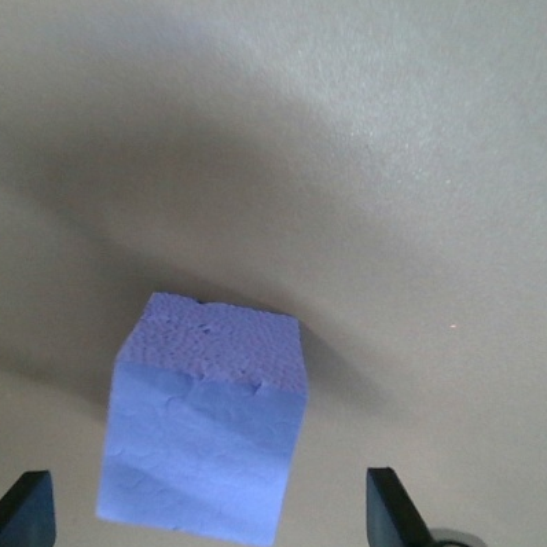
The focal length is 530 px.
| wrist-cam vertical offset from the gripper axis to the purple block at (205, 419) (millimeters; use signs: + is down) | -20 |
